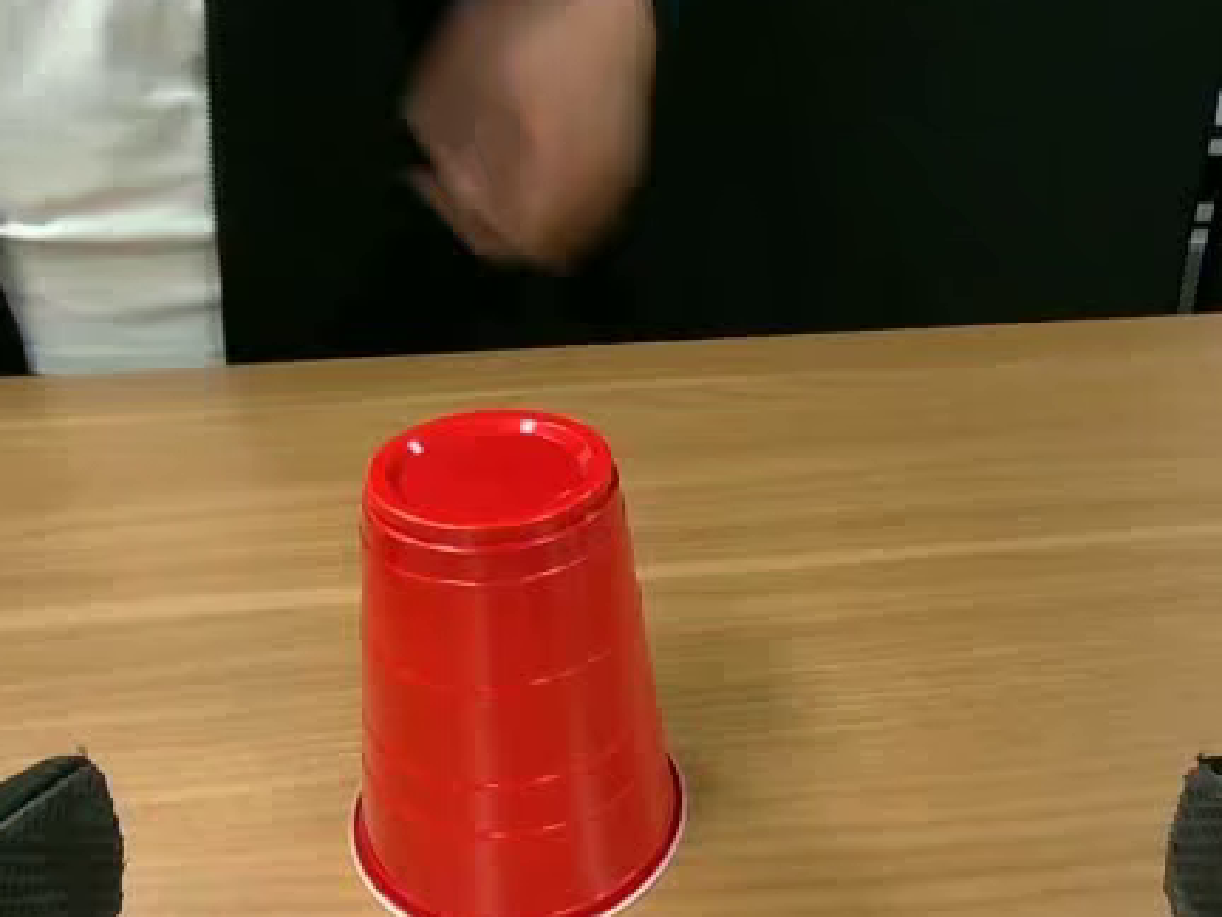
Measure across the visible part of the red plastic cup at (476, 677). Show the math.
Physical size ≈ 7.3 cm
Edge pixels: (366, 677), (652, 677)
Size in the image = 652 - 366 = 286 px
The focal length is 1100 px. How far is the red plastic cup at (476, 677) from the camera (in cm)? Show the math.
Distance from the camera = focal length * physical size / size in the image = 1100 * 7.3 / 286 = 28.1 cm
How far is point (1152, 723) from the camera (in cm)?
34.7
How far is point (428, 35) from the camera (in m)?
0.607
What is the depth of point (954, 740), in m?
0.343
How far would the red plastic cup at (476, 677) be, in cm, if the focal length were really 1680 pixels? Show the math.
Distance from the camera = focal length * physical size / size in the image = 1680 * 7.3 / 286 = 42.9 cm
